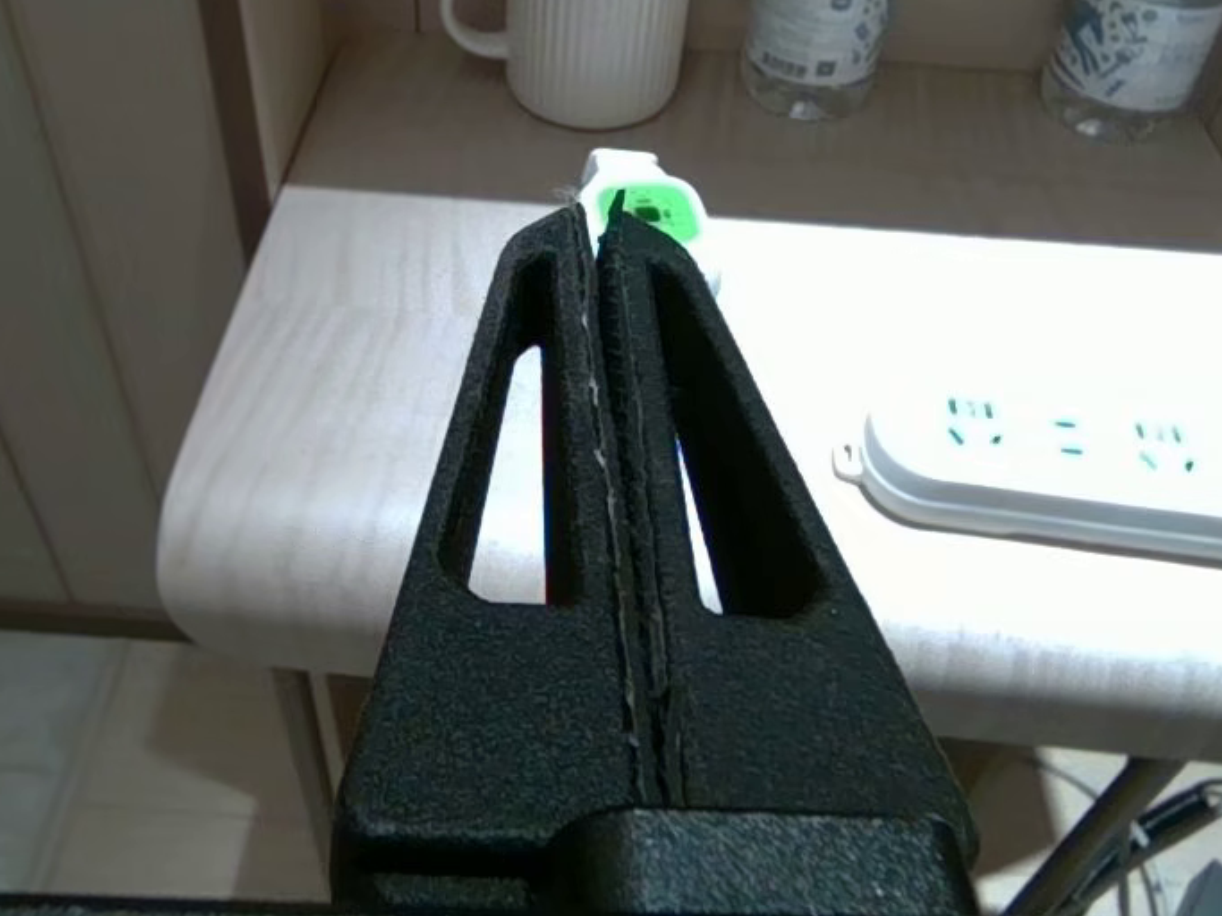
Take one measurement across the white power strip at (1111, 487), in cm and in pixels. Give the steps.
Actual size ≈ 5.4 cm
Endpoints: (1104, 546), (1124, 399)
Size in pixels = √((1124 − 1104)² + (546 − 399)²) = 148 px
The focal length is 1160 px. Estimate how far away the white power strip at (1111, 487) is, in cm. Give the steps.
Distance from the camera = focal length × actual size ÷ size in pixels = 1160 × 5.4 ÷ 148 = 42.3 cm
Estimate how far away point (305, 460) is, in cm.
43.6
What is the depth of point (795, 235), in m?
0.53
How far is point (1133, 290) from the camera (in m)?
0.51
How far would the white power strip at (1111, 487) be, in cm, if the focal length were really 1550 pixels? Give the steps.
Distance from the camera = focal length × actual size ÷ size in pixels = 1550 × 5.4 ÷ 148 = 56.6 cm
